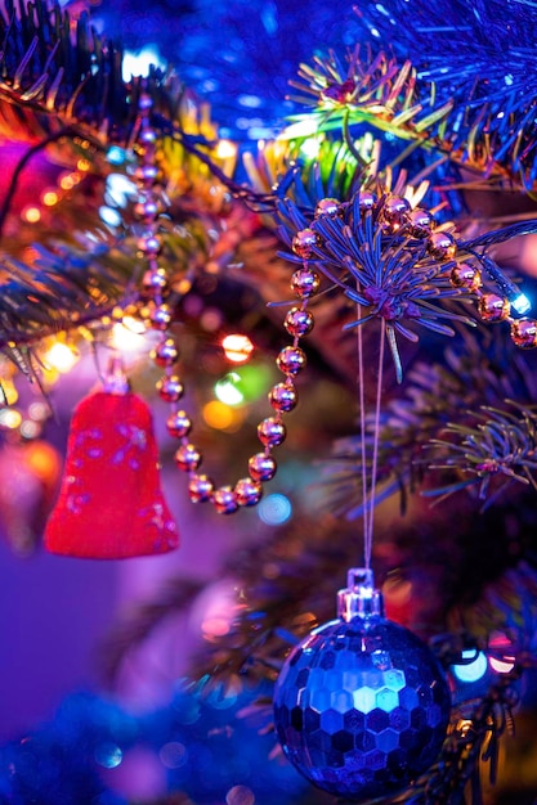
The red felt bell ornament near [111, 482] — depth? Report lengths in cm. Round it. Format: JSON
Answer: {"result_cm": 47}
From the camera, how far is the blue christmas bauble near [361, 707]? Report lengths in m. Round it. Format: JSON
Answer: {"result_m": 0.40}
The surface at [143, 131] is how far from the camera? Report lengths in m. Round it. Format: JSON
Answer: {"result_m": 0.48}
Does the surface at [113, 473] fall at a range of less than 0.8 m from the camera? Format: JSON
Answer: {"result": true}
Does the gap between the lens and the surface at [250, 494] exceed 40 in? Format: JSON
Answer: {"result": false}
